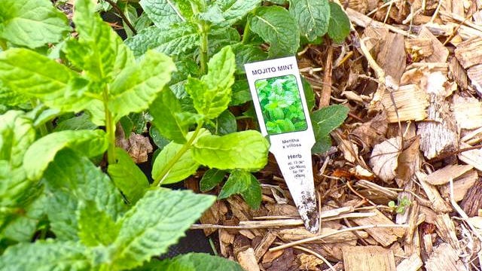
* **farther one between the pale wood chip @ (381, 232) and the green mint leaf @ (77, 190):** pale wood chip
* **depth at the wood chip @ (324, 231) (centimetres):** 60
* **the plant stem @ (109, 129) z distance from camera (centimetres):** 49
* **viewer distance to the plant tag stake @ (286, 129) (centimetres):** 59
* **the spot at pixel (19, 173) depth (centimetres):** 46
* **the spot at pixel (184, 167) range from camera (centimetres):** 54
